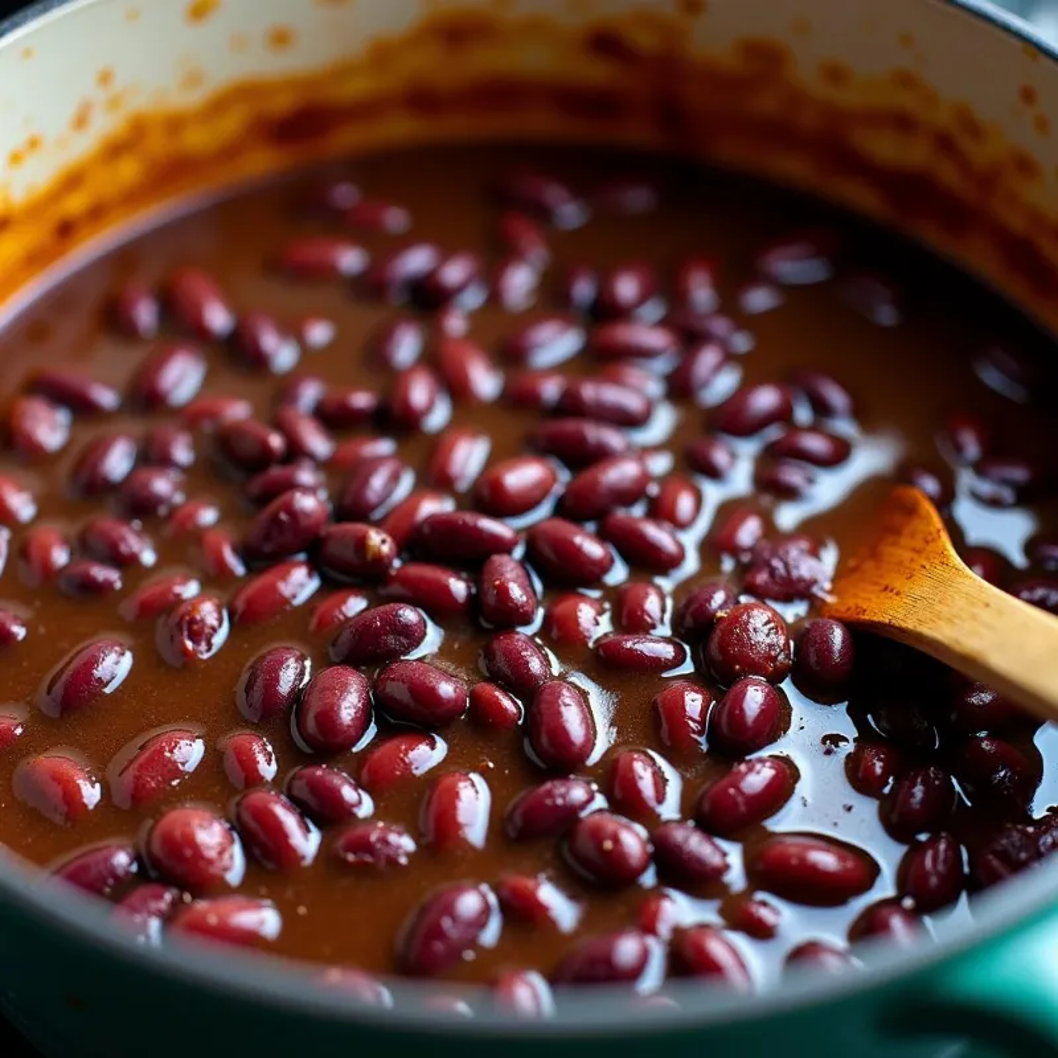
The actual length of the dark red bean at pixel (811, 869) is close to 1.7 cm.
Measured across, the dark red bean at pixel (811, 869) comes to 0.9 cm.
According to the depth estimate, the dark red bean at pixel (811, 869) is 31.2 cm from the camera.
